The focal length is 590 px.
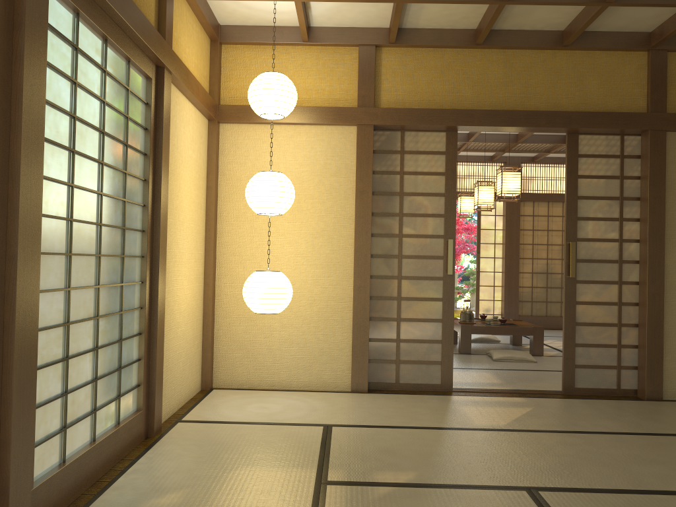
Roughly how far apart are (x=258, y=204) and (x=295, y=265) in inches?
36.9

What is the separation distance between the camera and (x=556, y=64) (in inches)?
194

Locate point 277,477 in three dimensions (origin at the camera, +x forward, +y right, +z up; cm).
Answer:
(287, -30, -110)

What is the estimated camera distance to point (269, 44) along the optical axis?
4.94 m

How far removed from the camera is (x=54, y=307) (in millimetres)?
2415

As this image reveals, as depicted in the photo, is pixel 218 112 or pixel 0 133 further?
pixel 218 112

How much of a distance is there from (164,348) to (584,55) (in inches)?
160

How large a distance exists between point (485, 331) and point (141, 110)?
5.03m

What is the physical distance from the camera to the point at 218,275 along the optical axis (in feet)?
16.2

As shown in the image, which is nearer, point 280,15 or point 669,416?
point 669,416

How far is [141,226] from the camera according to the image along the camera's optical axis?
3.41 m

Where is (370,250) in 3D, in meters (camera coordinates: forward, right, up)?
(4.86, 0.27, 0.02)

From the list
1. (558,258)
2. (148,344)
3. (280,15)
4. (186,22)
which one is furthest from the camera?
(558,258)

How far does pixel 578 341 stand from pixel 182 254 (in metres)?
3.36

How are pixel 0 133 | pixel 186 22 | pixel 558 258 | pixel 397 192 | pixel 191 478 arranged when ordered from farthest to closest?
pixel 558 258, pixel 397 192, pixel 186 22, pixel 191 478, pixel 0 133

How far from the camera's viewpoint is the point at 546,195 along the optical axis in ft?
33.3

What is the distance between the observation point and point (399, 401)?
14.9 ft

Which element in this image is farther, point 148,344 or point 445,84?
point 445,84

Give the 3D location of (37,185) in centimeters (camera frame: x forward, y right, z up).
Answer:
(213, -109, 25)

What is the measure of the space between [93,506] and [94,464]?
303 millimetres

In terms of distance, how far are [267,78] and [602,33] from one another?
2.85 meters

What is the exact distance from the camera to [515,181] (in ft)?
21.0

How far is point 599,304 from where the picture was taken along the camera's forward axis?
16.4 feet
